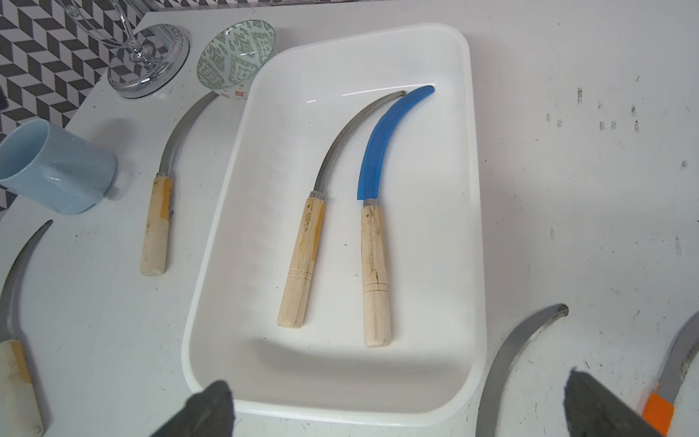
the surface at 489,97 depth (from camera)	0.368 m
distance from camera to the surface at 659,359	0.237 m
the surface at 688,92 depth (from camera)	0.306 m
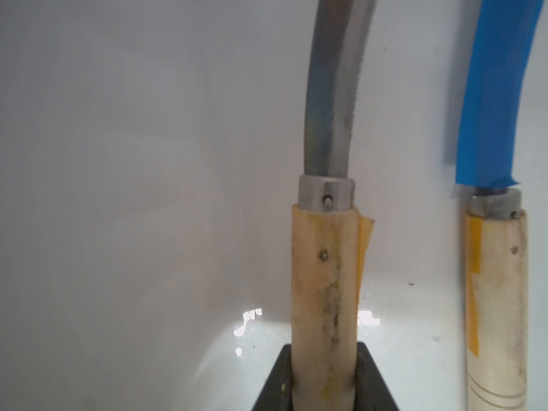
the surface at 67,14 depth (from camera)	0.088 m
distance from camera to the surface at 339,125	0.063 m
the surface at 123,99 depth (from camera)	0.091 m
